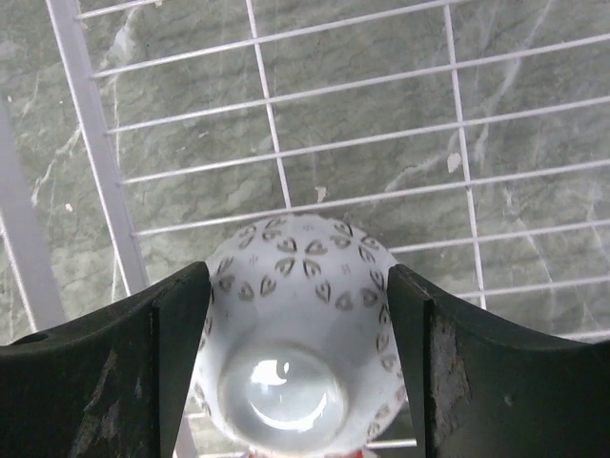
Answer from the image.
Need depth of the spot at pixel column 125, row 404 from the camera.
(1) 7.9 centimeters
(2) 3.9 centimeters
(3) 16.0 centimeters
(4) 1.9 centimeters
(1) 7.9 centimeters
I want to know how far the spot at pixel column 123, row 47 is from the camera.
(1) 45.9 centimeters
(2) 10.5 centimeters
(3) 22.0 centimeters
(3) 22.0 centimeters
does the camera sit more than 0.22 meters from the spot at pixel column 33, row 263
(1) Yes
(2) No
(2) No
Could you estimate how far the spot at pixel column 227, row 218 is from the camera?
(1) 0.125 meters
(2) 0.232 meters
(2) 0.232 meters
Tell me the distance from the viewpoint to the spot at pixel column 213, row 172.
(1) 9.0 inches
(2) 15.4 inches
(1) 9.0 inches
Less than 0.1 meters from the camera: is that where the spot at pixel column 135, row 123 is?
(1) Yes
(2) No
(2) No
